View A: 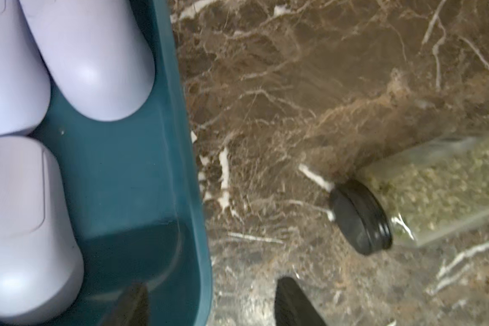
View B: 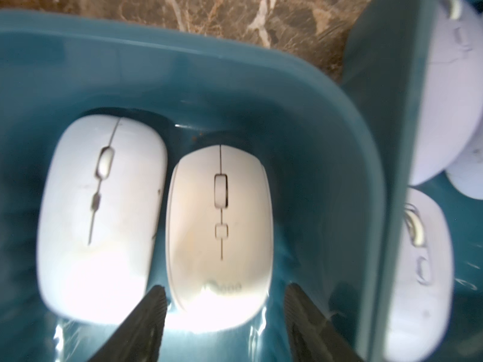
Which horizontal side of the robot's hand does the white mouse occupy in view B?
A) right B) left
B) left
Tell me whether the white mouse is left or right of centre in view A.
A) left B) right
A) left
